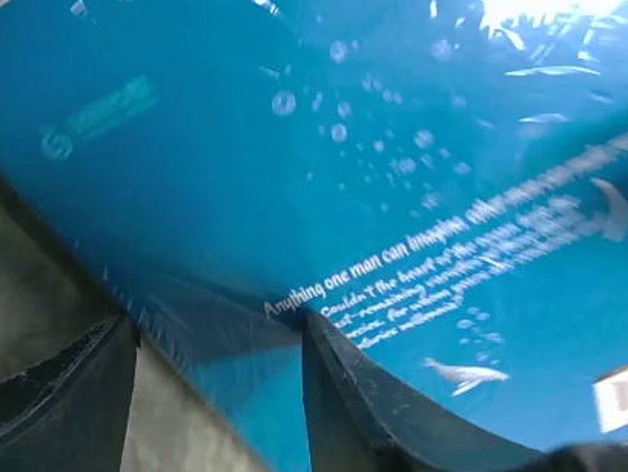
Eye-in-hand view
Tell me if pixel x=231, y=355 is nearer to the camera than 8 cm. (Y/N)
N
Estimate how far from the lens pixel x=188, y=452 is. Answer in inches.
It's roughly 6.8 in from the lens.
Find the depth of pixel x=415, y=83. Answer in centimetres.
Close to 12.6 cm.
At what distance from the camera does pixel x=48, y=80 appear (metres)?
Looks like 0.109 m.
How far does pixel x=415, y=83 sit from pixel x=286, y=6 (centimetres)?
I'd say 3.1 cm.
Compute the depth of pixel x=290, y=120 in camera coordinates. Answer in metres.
That's 0.123 m.
